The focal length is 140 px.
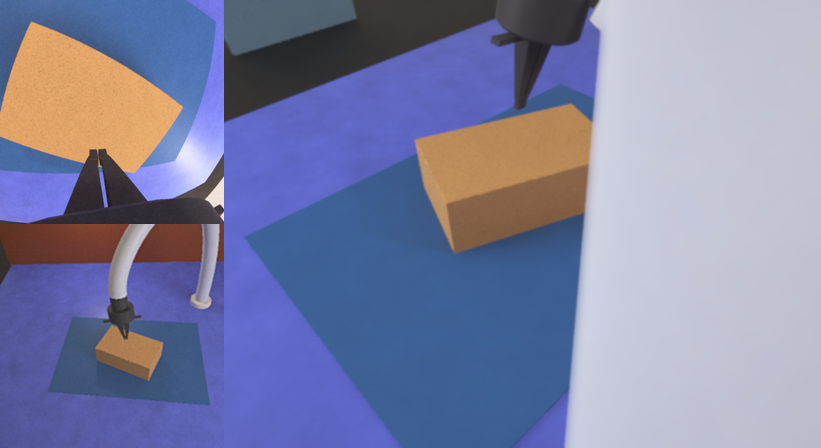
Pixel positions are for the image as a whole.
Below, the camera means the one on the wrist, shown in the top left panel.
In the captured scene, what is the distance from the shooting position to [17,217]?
0.32 meters

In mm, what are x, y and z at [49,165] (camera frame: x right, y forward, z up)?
(-120, 250, -106)

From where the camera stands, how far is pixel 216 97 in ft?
1.09

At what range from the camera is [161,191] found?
1.507ft

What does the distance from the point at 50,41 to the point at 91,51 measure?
37 millimetres

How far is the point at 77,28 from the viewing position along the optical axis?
16.8cm

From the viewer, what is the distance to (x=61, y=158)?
0.824ft

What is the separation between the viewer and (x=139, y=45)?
205 mm

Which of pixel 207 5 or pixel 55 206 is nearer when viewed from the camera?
pixel 207 5

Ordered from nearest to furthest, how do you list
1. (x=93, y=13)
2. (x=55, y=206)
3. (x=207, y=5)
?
(x=93, y=13), (x=207, y=5), (x=55, y=206)

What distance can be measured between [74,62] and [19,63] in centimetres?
5.2

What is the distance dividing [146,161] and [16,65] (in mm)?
328

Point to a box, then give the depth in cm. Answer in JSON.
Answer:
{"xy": [81, 103], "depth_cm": 14.0}

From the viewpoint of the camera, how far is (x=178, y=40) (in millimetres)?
223

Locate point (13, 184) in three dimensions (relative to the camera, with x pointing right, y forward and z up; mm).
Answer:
(-221, 250, -175)

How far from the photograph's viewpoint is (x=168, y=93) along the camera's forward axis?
26.3 cm

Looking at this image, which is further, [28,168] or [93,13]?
[28,168]

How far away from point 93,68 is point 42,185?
293 millimetres
